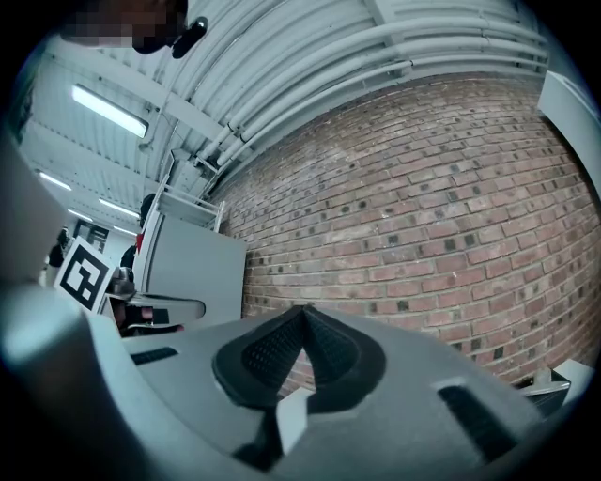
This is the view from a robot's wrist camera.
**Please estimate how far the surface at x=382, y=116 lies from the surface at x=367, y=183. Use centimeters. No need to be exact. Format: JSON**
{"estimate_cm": 51}

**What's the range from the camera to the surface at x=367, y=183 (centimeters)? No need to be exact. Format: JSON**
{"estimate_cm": 59}

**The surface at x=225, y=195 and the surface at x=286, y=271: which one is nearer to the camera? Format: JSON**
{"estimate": "surface at x=286, y=271"}

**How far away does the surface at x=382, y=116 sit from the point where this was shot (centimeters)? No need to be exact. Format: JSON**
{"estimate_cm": 63}

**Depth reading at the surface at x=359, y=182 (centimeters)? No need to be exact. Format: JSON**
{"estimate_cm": 62}

